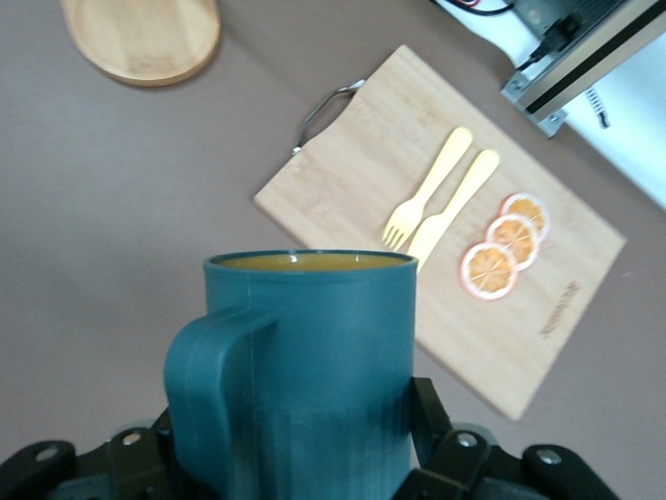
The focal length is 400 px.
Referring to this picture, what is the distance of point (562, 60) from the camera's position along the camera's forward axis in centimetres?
38.9

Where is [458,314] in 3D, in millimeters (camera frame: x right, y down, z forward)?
(119, 58, 392)

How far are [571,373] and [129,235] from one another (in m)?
0.460

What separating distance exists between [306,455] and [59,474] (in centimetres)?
6.1

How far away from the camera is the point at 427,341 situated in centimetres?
38.2

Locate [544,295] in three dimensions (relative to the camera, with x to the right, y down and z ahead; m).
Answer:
(0.215, 0.042, 0.413)

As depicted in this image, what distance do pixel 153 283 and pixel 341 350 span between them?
0.297m

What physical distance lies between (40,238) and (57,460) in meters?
0.320

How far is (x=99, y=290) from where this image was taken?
0.350 m

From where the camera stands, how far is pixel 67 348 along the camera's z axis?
1.104 ft

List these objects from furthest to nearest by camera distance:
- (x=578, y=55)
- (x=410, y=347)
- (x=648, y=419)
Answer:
(x=648, y=419) → (x=578, y=55) → (x=410, y=347)

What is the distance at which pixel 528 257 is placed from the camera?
0.410m

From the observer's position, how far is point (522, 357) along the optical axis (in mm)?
397

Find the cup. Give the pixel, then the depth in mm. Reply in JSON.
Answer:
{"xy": [308, 355], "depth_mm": 110}

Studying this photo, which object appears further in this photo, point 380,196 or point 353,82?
point 353,82

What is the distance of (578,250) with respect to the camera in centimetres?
43.1

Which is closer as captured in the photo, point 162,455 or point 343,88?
point 162,455

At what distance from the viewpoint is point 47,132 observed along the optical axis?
0.365 metres
